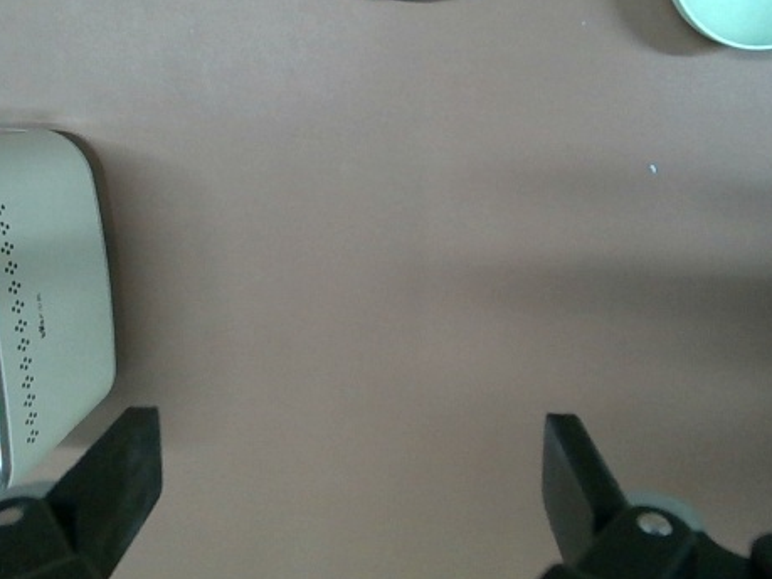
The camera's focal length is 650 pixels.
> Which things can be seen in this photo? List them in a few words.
White toaster, mint-green bowl, black gripper fingers, tabletop
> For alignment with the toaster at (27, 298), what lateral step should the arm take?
Left: 0.24 meters.
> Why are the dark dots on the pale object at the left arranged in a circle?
They aren't in a circle; they run in a long narrow band.
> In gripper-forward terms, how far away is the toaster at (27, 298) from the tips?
0.27 meters.
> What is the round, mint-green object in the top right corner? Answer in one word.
Bowl
